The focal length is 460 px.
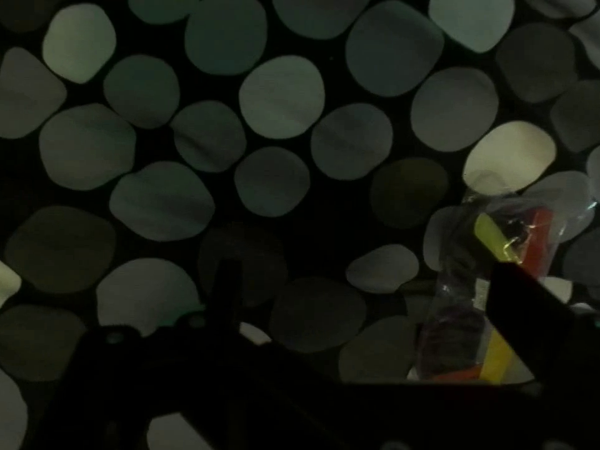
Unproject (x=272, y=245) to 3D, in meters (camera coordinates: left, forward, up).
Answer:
(0.015, 0.248, -0.011)

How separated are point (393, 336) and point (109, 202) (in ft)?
0.590

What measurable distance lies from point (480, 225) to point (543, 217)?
32 millimetres

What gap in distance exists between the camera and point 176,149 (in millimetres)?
232

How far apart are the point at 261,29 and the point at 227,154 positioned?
0.204 ft

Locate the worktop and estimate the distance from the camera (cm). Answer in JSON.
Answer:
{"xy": [274, 180], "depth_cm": 23.8}

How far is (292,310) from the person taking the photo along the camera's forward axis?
0.258 m

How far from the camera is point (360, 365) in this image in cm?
27.8

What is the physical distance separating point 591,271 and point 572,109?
0.104 metres

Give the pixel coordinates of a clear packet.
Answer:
(461,288)

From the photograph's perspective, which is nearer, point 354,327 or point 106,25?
point 106,25

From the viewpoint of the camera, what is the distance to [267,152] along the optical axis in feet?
0.766

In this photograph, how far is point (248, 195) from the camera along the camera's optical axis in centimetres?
23.9

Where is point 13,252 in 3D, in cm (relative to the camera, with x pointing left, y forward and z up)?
(15.3, 23.7, -1.5)

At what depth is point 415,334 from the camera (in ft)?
0.921

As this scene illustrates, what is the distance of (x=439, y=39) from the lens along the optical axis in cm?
22.5

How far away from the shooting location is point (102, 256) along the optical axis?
238 mm

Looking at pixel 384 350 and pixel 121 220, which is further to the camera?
pixel 384 350
